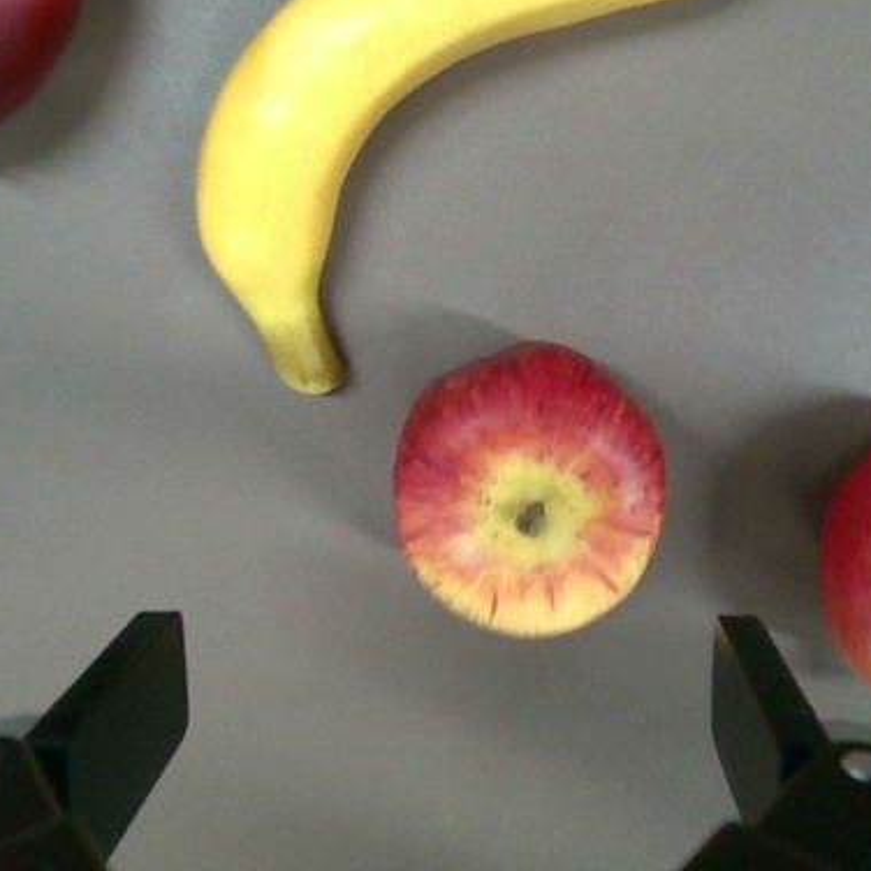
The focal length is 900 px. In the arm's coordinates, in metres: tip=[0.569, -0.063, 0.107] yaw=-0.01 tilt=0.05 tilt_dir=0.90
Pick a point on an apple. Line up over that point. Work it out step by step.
Apple: at (531, 482)
Where the gripper would land: (456, 577)
Error right in the picture ≈ 0.019 m
Error up in the picture ≈ 0.022 m
Picture right, in the arm's axes = (cos(yaw), sin(yaw)) = (cos(-0.01), sin(-0.01)) = (1.000, -0.010)
Picture up, in the arm's axes = (-sin(yaw), cos(yaw)) = (0.010, 1.000)
Move = error right × picture right + error up × picture up = 0.019 × (1.000, -0.010) + 0.022 × (0.010, 1.000) = (0.019, 0.022) m
Goal = tip + move = (0.569, -0.063) + (0.019, 0.022) = (0.588, -0.041) m
Length of the move = √(0.019² + 0.022²) = 0.029 m
Lined up before the move (within 0.02 m)? 0.029 ≥ 0.02, so no
